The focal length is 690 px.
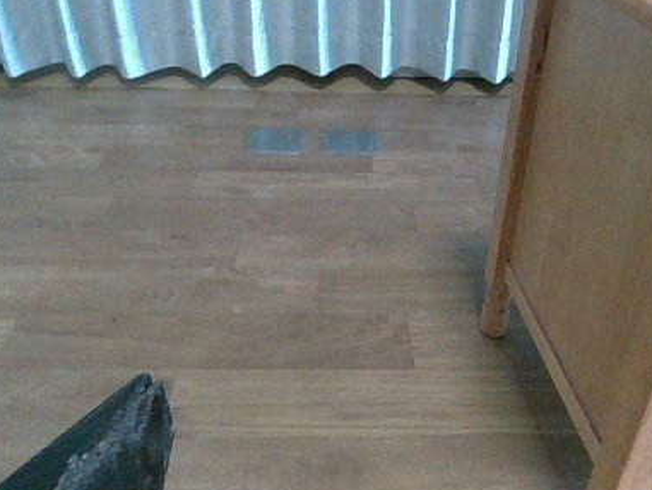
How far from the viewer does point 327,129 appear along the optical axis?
1.663m

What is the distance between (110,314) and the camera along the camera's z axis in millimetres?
1030

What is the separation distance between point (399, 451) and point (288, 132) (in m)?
1.010

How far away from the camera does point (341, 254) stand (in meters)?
1.170

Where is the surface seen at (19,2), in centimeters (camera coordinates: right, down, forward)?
(-78.4, -62.1, 181.6)

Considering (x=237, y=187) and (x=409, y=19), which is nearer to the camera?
(x=237, y=187)

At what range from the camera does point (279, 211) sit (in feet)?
4.273

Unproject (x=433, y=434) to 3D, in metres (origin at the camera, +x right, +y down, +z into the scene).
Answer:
(0.130, 0.227, 0.808)

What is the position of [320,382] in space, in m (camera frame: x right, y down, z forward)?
(-0.006, 0.180, 0.892)

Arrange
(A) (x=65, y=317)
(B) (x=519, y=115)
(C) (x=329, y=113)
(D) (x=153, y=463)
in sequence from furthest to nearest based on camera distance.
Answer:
(C) (x=329, y=113) > (A) (x=65, y=317) > (B) (x=519, y=115) > (D) (x=153, y=463)

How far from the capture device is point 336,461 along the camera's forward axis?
776 millimetres

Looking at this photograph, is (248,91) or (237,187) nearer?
(237,187)

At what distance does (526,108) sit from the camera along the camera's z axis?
754mm

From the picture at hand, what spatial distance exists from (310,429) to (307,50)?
131.8cm

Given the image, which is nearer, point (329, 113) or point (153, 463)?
point (153, 463)

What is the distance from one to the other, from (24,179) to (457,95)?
110.2 cm

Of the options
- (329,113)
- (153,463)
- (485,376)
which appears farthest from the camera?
(329,113)

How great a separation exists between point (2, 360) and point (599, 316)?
774 mm

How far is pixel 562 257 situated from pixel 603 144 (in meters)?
0.153

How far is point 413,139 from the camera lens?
5.279ft

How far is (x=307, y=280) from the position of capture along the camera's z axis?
1103 millimetres

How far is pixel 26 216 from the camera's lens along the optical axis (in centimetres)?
129.9

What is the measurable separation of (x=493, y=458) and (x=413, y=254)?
459 mm
